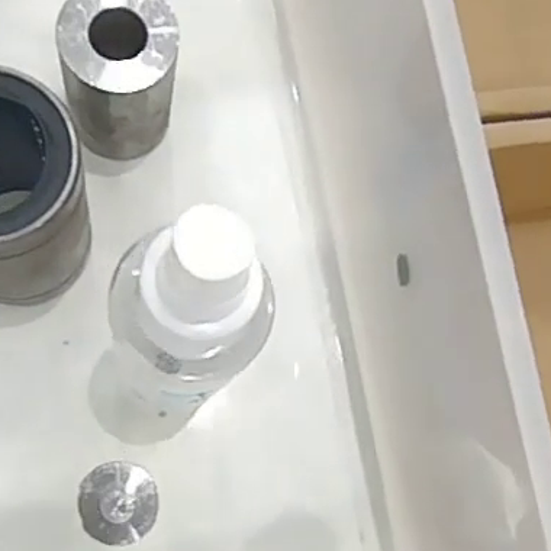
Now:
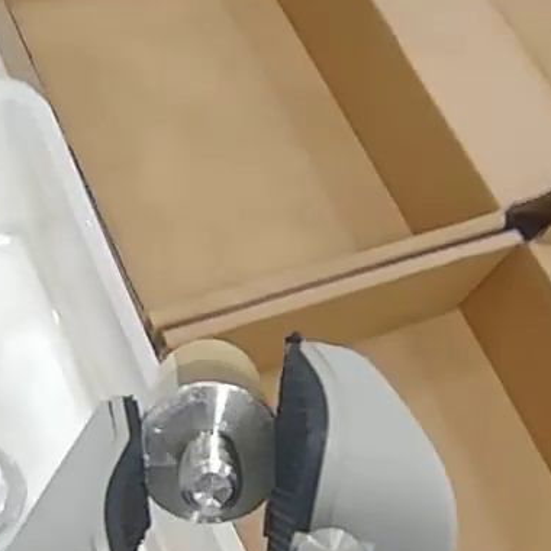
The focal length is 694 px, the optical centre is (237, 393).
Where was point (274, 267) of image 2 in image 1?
out of view
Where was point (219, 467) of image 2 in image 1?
moved
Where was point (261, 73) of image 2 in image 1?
out of view
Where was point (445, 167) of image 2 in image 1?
out of view
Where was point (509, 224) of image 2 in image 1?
out of view
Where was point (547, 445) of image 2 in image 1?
out of view
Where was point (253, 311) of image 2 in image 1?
out of view
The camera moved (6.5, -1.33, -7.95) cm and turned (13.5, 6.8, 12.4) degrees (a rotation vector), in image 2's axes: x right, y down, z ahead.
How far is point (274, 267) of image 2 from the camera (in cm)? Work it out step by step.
In image 1: out of view, so can't triangulate
Estimated depth ≈ 40.5 cm
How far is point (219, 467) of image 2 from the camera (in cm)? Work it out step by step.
In image 1: it moved, so can't triangulate
Estimated depth ≈ 11.9 cm
